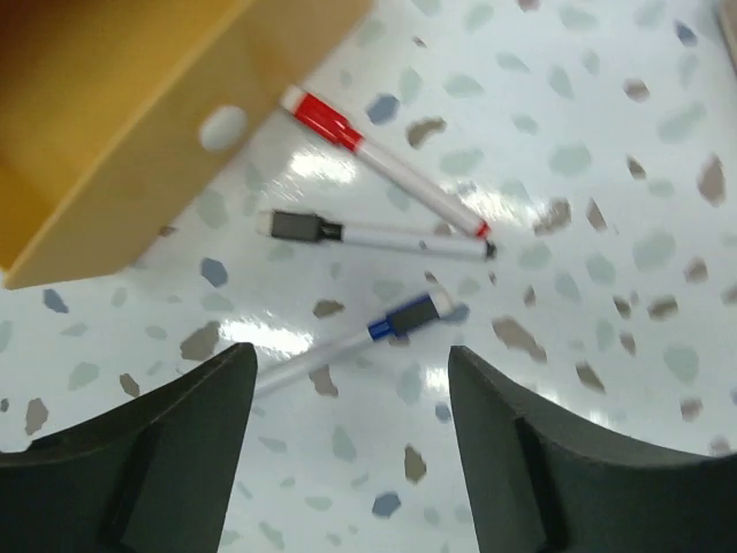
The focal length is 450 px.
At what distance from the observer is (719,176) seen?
206 millimetres

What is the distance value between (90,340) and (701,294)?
0.304m

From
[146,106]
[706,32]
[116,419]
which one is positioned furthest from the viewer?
[706,32]

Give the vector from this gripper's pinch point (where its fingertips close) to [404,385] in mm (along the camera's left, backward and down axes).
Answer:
(-23, -74, 28)

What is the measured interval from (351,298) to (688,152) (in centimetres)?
17.1

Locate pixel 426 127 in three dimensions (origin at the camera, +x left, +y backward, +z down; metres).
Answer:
(-0.024, -0.212, -0.072)

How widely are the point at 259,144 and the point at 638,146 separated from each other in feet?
0.587

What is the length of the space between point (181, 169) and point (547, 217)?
16.6 cm

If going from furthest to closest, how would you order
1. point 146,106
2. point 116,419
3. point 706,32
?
point 706,32 → point 146,106 → point 116,419

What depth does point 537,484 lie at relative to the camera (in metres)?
0.071

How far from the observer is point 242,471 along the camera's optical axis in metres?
0.232

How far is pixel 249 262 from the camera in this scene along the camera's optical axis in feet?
0.730

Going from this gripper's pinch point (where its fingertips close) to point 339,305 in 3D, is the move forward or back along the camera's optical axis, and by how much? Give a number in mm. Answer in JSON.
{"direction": "forward", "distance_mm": 73}

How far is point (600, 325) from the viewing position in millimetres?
214

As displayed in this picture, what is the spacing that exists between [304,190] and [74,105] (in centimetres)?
11.9

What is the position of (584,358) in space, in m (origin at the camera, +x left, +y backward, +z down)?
(-0.101, -0.216, 0.038)

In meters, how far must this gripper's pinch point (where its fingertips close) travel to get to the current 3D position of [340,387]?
0.083

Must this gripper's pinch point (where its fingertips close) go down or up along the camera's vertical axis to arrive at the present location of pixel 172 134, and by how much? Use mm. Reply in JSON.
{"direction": "up", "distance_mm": 78}

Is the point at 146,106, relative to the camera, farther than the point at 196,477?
Yes

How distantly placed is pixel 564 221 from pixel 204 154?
16.7 cm

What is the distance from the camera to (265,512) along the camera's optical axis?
0.763 feet

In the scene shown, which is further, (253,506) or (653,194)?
(253,506)

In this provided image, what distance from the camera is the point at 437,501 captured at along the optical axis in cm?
22.7

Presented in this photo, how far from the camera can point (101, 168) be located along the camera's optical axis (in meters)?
0.150

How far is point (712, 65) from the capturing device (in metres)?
0.202

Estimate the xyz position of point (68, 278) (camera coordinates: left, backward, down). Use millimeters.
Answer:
(128, -185, -1)

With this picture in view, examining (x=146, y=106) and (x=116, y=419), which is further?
(x=146, y=106)
